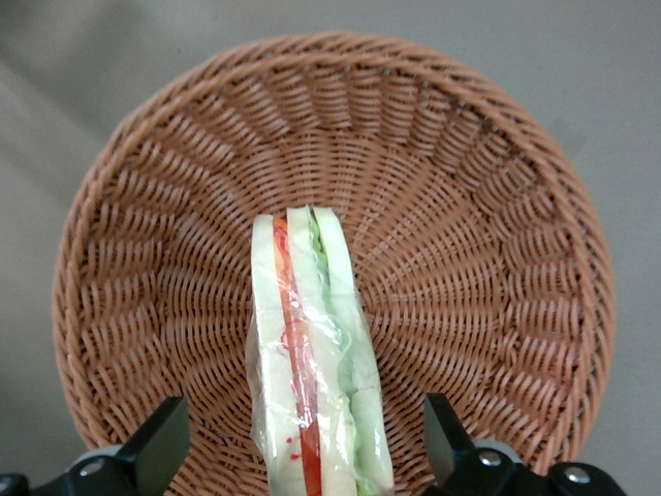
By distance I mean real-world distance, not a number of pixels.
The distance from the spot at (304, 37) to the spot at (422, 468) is 25.9 centimetres.
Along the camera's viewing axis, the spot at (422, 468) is 25.2 centimetres out.
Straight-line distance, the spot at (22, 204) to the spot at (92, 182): 10.2 centimetres.
